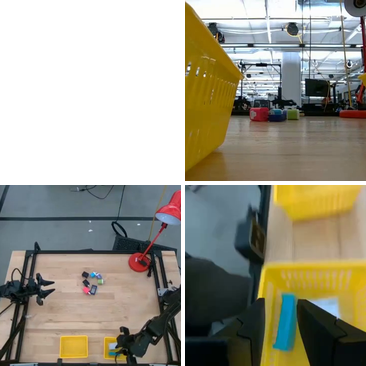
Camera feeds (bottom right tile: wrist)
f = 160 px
The arm brings its fingertips to the tray located at (319, 268) by translating the gripper 44 millimeters right, 6 millimeters up and 63 millimeters forward.
